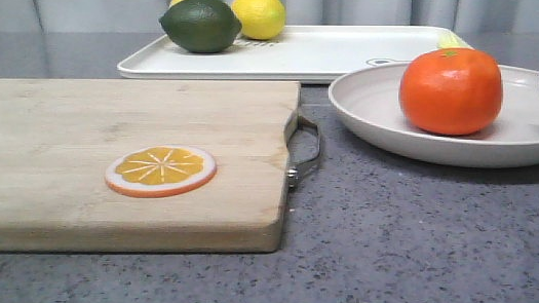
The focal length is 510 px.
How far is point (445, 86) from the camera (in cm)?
32.8
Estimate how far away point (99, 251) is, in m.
0.234
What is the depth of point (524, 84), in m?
0.430
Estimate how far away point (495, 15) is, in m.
0.785
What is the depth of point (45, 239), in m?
0.232
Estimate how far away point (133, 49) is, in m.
0.761
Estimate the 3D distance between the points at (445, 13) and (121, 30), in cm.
48.2
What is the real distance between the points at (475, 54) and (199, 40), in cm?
34.6
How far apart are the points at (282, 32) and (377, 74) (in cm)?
30.5
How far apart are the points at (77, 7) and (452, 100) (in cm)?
65.0
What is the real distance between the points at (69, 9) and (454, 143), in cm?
68.7
